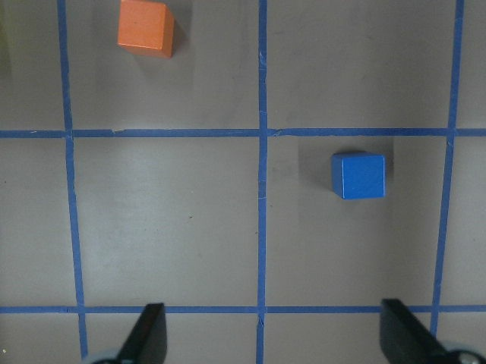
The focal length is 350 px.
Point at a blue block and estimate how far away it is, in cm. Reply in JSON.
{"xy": [358, 172], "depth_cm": 40.2}
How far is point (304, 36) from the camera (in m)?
0.43
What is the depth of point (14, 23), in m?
0.42
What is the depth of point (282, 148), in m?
0.45
